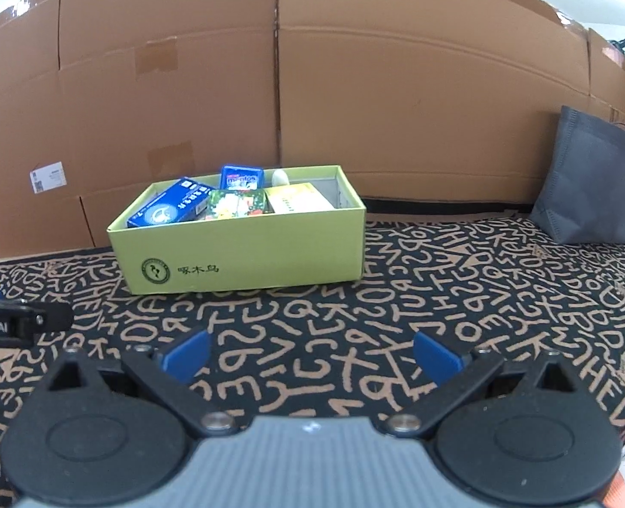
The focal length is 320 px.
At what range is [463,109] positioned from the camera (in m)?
0.437

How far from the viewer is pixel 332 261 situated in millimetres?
329

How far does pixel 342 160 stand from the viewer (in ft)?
1.514

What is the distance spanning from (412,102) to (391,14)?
0.468ft

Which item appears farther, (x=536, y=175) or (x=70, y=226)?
(x=536, y=175)

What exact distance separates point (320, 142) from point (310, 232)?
194mm

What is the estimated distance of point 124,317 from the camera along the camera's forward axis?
0.298 metres

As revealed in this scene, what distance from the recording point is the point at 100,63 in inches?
12.65

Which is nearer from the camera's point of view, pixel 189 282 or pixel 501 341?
pixel 501 341

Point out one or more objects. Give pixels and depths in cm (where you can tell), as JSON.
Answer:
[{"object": "green printed packet", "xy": [237, 204], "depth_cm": 33.1}, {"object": "grey fabric bag", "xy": [588, 189]}, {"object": "yellow packet", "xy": [297, 199], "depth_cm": 37.7}, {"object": "blue packet", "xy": [168, 208], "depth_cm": 34.1}, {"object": "lime-green cardboard box", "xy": [241, 253], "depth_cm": 31.6}]

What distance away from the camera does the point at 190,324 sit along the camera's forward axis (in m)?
0.293

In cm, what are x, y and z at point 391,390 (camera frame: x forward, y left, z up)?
(22.3, -6.0, -10.4)

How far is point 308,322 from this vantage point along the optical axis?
0.296 m

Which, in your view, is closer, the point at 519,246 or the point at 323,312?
the point at 323,312

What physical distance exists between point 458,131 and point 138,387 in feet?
1.759

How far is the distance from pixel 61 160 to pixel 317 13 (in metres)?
0.447

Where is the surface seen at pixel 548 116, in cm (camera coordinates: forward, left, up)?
(45.0, -46.1, 26.7)

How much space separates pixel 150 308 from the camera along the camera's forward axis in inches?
12.38
